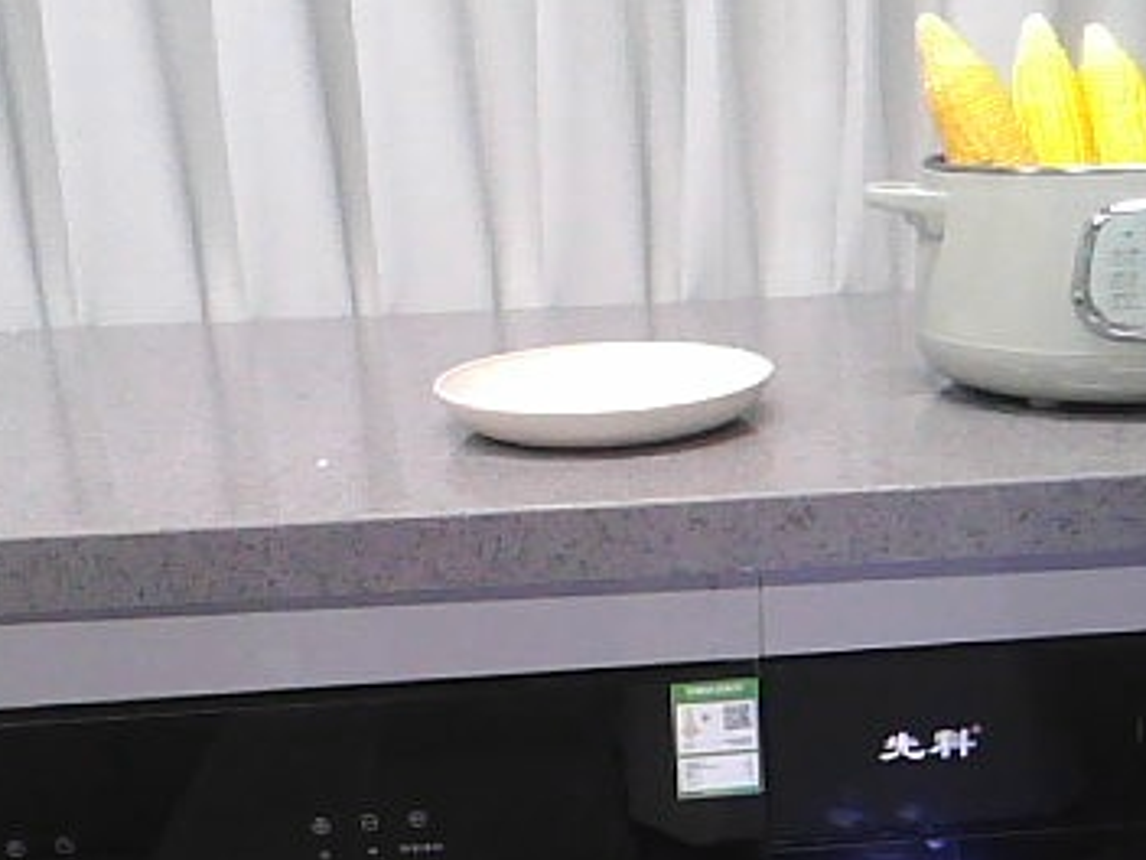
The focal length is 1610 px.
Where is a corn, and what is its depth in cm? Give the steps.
Position in the image: (965, 92)
Endpoints: (945, 24), (990, 160)
Span in the image = √((990 − 945)² + (160 − 24)²) = 143 px
Actual span ≈ 8.1 cm
Distance = focal length × actual span ÷ span in the image = 1610 × 8.1 ÷ 143 = 91.2 cm
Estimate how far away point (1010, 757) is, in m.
0.847
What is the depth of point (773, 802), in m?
0.845
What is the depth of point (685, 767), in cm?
83.5
